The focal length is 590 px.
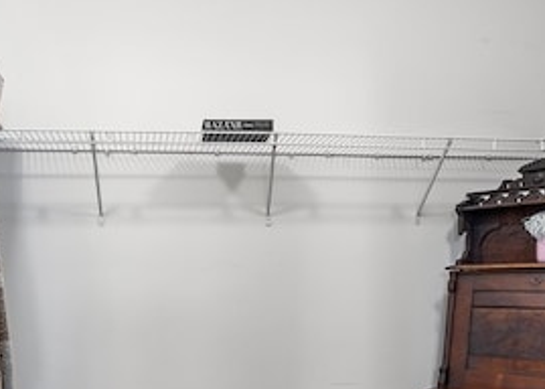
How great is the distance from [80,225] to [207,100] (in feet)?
2.32

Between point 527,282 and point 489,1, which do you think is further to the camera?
point 489,1

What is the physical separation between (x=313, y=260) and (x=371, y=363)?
50cm

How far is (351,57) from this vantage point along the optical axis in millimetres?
2586

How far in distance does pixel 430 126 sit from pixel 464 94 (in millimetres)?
209

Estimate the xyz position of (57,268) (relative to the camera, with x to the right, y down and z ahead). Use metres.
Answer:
(-0.84, 0.29, 2.19)

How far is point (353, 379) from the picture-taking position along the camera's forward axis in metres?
2.40

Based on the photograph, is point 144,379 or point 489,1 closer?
point 144,379

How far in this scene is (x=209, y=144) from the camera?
2345 mm

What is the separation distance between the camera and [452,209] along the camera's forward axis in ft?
8.57

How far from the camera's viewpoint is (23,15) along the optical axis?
2.29 m

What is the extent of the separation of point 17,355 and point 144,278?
0.57 meters

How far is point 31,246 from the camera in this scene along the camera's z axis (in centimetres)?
218

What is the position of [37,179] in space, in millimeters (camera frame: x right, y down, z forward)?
(-908, -53, 2219)

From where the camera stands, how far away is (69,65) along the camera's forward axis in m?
2.30

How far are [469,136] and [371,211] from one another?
1.76 feet

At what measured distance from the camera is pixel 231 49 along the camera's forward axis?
2461 millimetres

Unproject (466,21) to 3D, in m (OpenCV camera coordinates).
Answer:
(0.80, -0.70, 2.73)

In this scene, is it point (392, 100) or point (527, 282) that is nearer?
point (527, 282)

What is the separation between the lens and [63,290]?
2.18 metres

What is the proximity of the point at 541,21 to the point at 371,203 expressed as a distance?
1108mm
